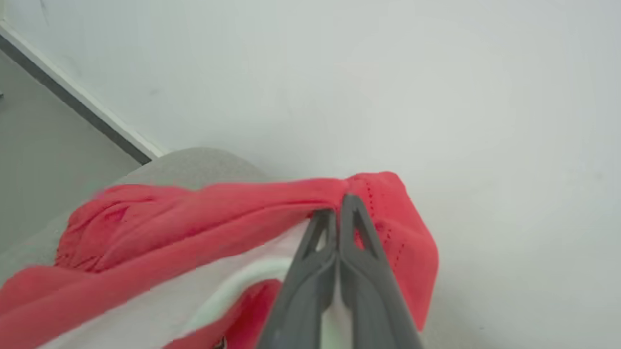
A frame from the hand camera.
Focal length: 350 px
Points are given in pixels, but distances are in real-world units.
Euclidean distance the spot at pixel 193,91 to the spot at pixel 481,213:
49 centimetres
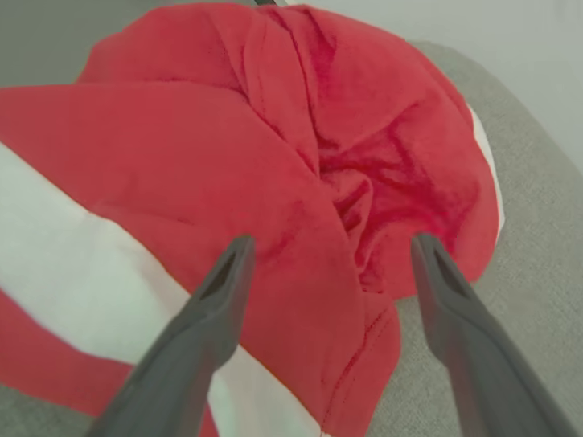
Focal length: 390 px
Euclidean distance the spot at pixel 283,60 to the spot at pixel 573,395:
23 centimetres
